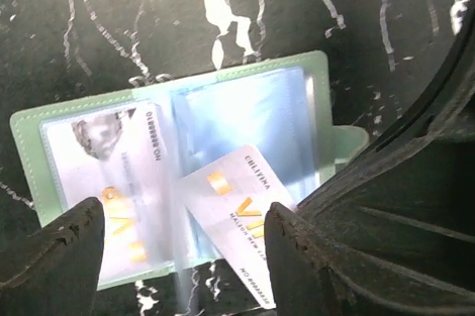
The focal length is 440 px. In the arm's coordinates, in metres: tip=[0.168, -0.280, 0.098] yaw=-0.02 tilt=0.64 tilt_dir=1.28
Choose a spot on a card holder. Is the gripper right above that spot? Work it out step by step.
Card holder: at (109, 146)
Spot straight below the gripper: (154, 155)
Offset right in the image ≈ -0.022 m
Offset up in the image ≈ 0.005 m
Image right, in the arm's axes = (cos(yaw), sin(yaw)) = (cos(-0.02), sin(-0.02)) = (1.000, -0.020)
Image up, in the arm's axes = (-sin(yaw), cos(yaw)) = (0.020, 1.000)
Move = offset right × image right + offset up × image up = -0.022 × (1.000, -0.020) + 0.005 × (0.020, 1.000) = (-0.022, 0.005) m
Target = tip + move = (0.168, -0.280) + (-0.022, 0.005) = (0.146, -0.275) m
Length of the move = √((-0.022)² + 0.005²) = 0.023 m
Lined up (within 0.02 m)? 0.023 ≥ 0.02, so no
